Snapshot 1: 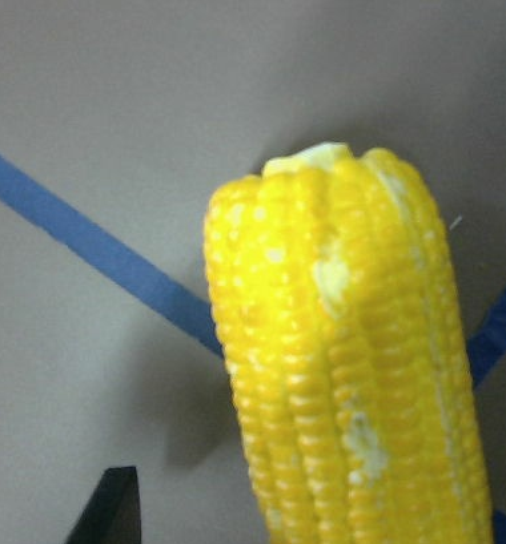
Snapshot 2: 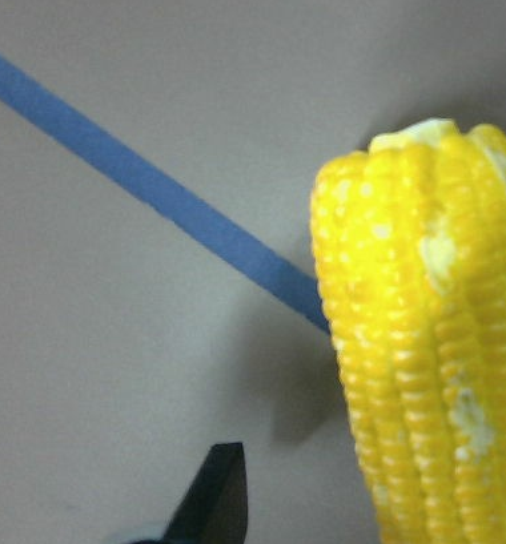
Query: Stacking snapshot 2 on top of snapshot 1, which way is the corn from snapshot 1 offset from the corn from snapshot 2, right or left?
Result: left
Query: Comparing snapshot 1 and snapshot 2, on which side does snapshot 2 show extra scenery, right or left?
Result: left
